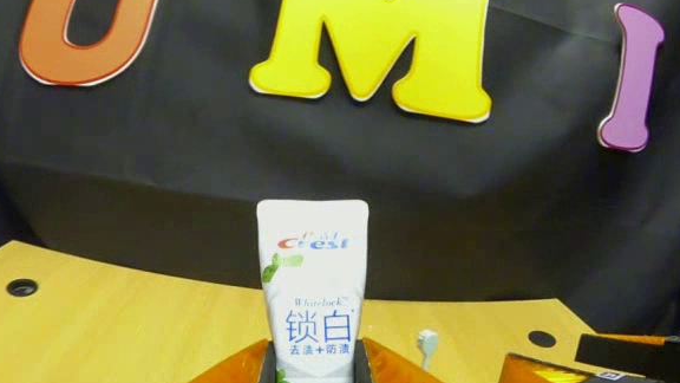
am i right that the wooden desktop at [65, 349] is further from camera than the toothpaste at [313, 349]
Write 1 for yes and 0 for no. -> 1
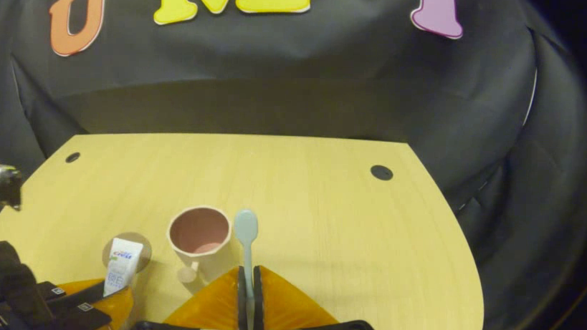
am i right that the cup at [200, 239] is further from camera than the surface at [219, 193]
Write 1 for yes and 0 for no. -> 0
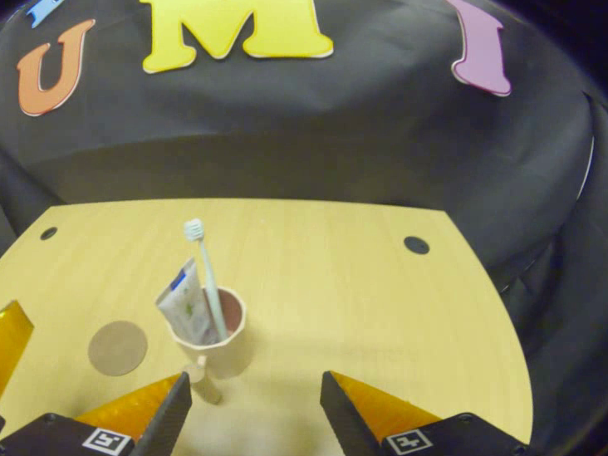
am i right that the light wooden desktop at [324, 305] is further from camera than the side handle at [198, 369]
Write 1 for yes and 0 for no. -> 1
